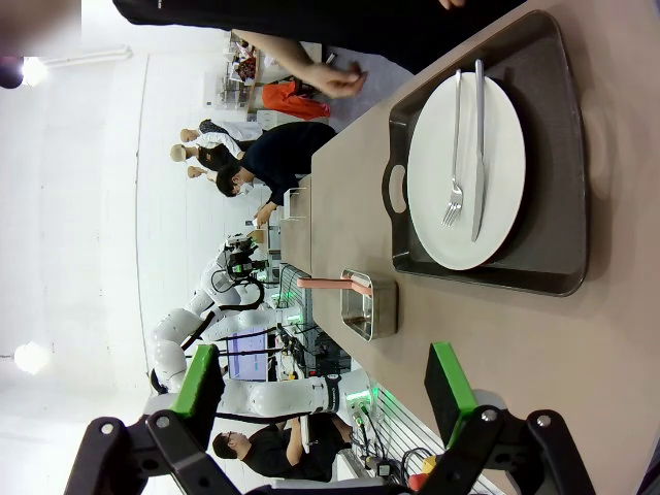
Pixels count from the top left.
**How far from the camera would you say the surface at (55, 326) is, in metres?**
3.639

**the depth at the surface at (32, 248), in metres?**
3.519

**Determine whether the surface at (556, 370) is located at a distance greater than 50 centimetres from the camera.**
No

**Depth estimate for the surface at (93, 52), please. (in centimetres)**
353.2

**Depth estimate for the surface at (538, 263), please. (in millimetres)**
364

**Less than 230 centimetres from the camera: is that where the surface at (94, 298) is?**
No

